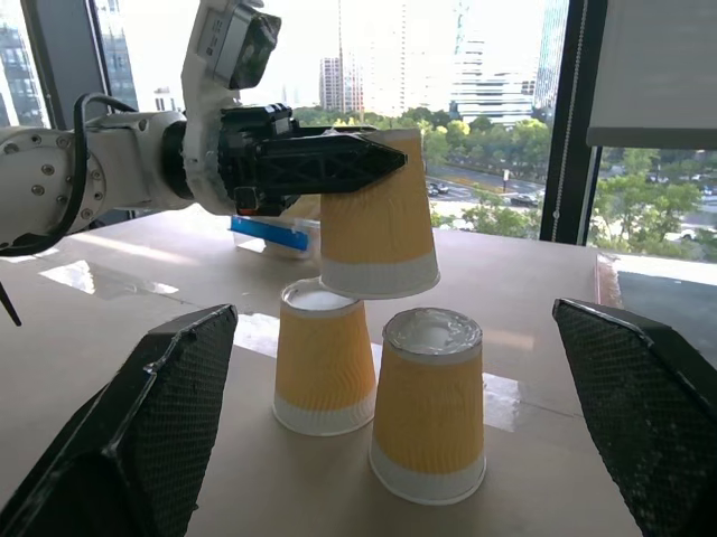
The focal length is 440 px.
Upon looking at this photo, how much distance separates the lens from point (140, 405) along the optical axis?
0.061m

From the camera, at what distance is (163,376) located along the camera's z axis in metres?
0.067

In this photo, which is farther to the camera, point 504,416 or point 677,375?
point 504,416

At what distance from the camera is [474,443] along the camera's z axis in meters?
0.230

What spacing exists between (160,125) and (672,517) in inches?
11.09

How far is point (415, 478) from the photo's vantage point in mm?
232

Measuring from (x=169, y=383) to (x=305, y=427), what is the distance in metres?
0.228

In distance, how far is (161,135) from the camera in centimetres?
26.1

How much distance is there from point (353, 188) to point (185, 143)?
99mm

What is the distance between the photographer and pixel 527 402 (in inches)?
11.94

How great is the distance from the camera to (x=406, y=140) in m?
0.219

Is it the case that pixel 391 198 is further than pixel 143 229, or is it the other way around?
pixel 143 229

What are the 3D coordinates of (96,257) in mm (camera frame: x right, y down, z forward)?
(-348, -18, 600)

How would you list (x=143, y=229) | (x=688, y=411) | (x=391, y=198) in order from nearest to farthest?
(x=688, y=411) < (x=391, y=198) < (x=143, y=229)

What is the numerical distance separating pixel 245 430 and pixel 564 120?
0.708 metres

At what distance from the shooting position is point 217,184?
0.247m

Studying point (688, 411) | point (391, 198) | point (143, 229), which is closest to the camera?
point (688, 411)

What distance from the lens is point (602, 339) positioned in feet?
0.269

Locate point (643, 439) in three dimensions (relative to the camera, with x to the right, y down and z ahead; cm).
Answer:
(4.7, 2.7, 7.0)

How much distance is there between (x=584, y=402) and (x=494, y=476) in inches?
7.16

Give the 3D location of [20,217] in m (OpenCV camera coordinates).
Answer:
(-0.172, -0.028, 0.227)

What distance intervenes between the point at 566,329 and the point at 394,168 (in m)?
0.140

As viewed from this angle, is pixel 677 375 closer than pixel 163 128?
Yes
